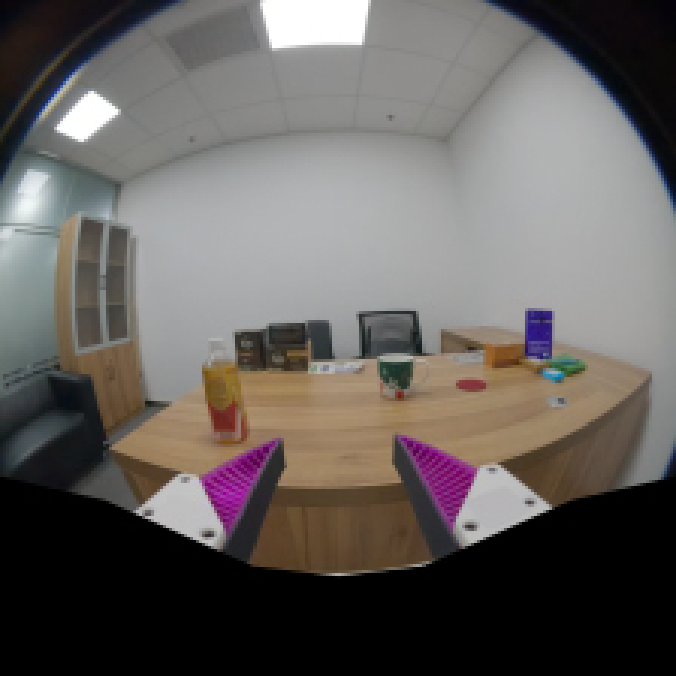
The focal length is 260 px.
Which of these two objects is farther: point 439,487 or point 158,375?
point 158,375

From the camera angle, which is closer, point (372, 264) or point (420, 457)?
point (420, 457)

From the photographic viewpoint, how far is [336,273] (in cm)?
202.4

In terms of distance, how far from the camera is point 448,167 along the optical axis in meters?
1.91

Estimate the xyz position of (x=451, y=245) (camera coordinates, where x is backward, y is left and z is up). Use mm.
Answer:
(-2022, -954, 775)

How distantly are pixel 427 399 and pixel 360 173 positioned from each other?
2.01 metres

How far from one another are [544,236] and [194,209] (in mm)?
2646

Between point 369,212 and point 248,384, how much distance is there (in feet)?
5.72

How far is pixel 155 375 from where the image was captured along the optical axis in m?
2.08

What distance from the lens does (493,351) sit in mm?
759

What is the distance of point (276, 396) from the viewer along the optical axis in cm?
65.4

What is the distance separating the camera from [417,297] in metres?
2.07

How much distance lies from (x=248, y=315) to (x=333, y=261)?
2.635ft

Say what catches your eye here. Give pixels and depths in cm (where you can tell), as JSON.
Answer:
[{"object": "wooden cabinet", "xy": [104, 315]}, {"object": "dark seat", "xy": [43, 442]}, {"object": "purple box", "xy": [541, 333], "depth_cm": 74.2}, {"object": "curved wooden desk", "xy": [363, 433], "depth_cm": 44.7}]

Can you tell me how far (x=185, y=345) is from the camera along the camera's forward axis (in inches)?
80.86

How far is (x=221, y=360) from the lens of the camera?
0.41 metres

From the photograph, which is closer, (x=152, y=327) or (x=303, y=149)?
(x=303, y=149)

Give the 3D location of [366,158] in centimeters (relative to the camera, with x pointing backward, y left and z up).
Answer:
(-188.7, -23.3, 153.6)
